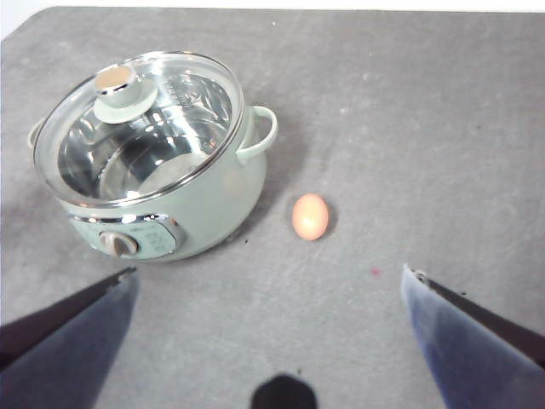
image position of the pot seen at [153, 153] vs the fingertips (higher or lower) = higher
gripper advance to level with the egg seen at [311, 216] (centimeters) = 28.5
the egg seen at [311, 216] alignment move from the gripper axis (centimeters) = right: 3.7, then down: 9.9
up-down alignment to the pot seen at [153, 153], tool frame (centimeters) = down: 5.3
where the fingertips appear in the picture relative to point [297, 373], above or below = above
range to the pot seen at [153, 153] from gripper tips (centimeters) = 43.2
